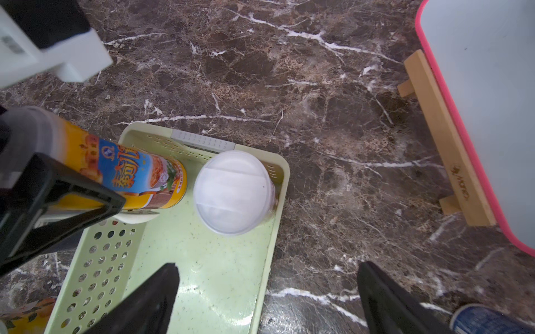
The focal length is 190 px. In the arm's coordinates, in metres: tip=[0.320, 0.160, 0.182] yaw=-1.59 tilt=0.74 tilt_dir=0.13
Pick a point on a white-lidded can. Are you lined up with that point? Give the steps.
White-lidded can: pixel (235, 194)
Where the gripper would land if lowered vertically: (283, 241)
Gap right in the picture ≈ -0.032 m
Gap up in the picture ≈ 0.044 m
Picture right, in the arm's axes = (cos(yaw), sin(yaw)) = (cos(-1.59), sin(-1.59)) = (-0.019, -1.000)
Picture up, in the arm's axes = (-sin(yaw), cos(yaw)) = (1.000, -0.019)
Move = gap right · picture right + gap up · picture up = -0.032 · (-0.019, -1.000) + 0.044 · (1.000, -0.019) = (0.045, 0.031) m
Goal = tip + move = (0.320, 0.160) + (0.045, 0.031) = (0.365, 0.191) m
Length of the move = √(0.045² + 0.031²) = 0.055 m
Lined up (within 0.02 m)? 0.055 ≥ 0.02, so no
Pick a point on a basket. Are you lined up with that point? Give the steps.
Basket: pixel (223, 265)
Where the gripper would land if lowered vertically: (283, 241)
Gap right in the picture ≈ -0.082 m
Gap up in the picture ≈ -0.030 m
Picture right, in the arm's axes = (cos(yaw), sin(yaw)) = (cos(-1.59), sin(-1.59)) = (-0.019, -1.000)
Picture up, in the arm's axes = (-sin(yaw), cos(yaw)) = (1.000, -0.019)
Move = gap right · picture right + gap up · picture up = -0.082 · (-0.019, -1.000) + (-0.030) · (1.000, -0.019) = (-0.028, 0.083) m
Goal = tip + move = (0.320, 0.160) + (-0.028, 0.083) = (0.292, 0.243) m
Length of the move = √((-0.028)² + 0.083²) = 0.088 m
Lined up (within 0.02 m)? 0.088 ≥ 0.02, so no
